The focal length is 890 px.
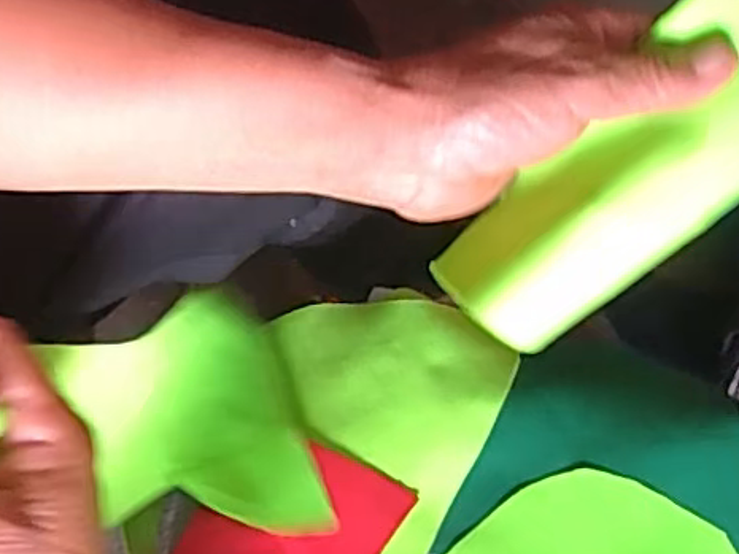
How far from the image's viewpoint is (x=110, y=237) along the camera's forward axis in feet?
1.140

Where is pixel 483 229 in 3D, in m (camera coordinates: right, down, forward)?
(0.043, -0.018, 0.335)

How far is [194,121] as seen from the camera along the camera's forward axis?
28.6 centimetres

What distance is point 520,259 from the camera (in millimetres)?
312

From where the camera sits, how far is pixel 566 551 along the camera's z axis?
417 mm

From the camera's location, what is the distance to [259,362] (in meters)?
0.469

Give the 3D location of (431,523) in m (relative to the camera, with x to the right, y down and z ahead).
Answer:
(0.029, 0.115, 0.418)

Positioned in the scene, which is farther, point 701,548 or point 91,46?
point 701,548

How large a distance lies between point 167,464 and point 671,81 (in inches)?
11.22

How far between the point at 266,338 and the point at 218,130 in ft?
0.675

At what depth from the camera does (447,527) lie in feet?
1.384

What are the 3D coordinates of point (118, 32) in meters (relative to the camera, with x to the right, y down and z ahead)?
(-0.078, -0.076, 0.275)

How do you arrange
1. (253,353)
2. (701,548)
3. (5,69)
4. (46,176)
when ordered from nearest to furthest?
(5,69)
(46,176)
(701,548)
(253,353)

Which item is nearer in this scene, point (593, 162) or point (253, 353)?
point (593, 162)

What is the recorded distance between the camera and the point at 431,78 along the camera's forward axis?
28.2 cm

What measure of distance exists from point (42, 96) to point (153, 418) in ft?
0.641

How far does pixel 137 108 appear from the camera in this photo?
282 millimetres

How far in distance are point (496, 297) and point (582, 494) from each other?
155mm

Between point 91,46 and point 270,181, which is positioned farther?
point 270,181

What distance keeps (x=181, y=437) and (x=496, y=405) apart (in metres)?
0.155

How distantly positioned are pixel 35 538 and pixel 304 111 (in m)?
0.152

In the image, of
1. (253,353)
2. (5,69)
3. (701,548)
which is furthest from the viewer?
(253,353)

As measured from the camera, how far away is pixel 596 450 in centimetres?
42.7
